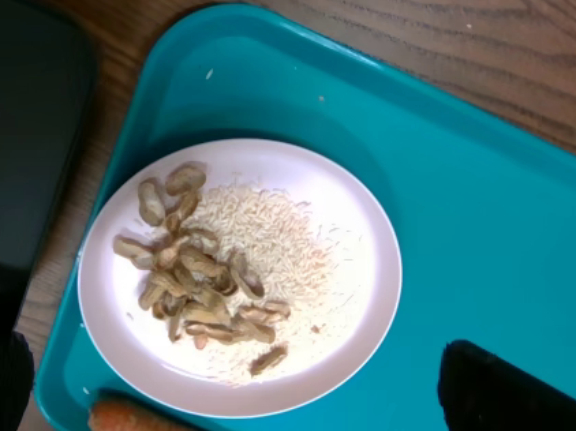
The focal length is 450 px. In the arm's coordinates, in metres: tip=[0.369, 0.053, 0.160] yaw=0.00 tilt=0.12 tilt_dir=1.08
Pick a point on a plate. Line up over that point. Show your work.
Plate: at (268, 164)
Going straight down, the gripper lands at: (220, 162)
Gap right in the image ≈ 0.027 m
Gap up in the image ≈ -0.001 m
Image right, in the arm's axes = (cos(yaw), sin(yaw)) = (cos(0.00), sin(0.00)) = (1.000, 0.000)
Image up, in the arm's axes = (-sin(yaw), cos(yaw)) = (0.000, 1.000)
Move = gap right · image right + gap up · image up = 0.027 · (1.000, 0.000) + (-0.001) · (0.000, 1.000) = (0.027, -0.001) m
Target = tip + move = (0.369, 0.053) + (0.027, -0.001) = (0.396, 0.052) m
Length of the move = √(0.027² + (-0.001)²) = 0.027 m
Lined up before the move (within 0.02 m)? 0.027 ≥ 0.02, so no
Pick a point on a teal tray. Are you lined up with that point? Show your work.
Teal tray: at (538, 238)
Going straight down, the gripper lands at: (220, 162)
Gap right in the image ≈ 0.199 m
Gap up in the image ≈ -0.051 m
Image right, in the arm's axes = (cos(yaw), sin(yaw)) = (cos(0.00), sin(0.00)) = (1.000, 0.000)
Image up, in the arm's axes = (-sin(yaw), cos(yaw)) = (0.000, 1.000)
Move = gap right · image right + gap up · image up = 0.199 · (1.000, 0.000) + (-0.051) · (0.000, 1.000) = (0.199, -0.051) m
Target = tip + move = (0.369, 0.053) + (0.199, -0.051) = (0.568, 0.002) m
Length of the move = √(0.199² + (-0.051)²) = 0.205 m
Lined up (within 0.02 m)? 0.205 ≥ 0.02, so no
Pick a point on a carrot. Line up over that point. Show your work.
Carrot: at (124, 424)
Going straight down, the gripper lands at: (220, 162)
Gap right in the image ≈ -0.064 m
Gap up in the image ≈ -0.177 m
Image right, in the arm's axes = (cos(yaw), sin(yaw)) = (cos(0.00), sin(0.00)) = (1.000, 0.000)
Image up, in the arm's axes = (-sin(yaw), cos(yaw)) = (0.000, 1.000)
Move = gap right · image right + gap up · image up = -0.064 · (1.000, 0.000) + (-0.177) · (0.000, 1.000) = (-0.064, -0.177) m
Target = tip + move = (0.369, 0.053) + (-0.064, -0.177) = (0.305, -0.124) m
Length of the move = √((-0.064)² + (-0.177)²) = 0.188 m
Lined up before the move (within 0.02 m)? 0.188 ≥ 0.02, so no
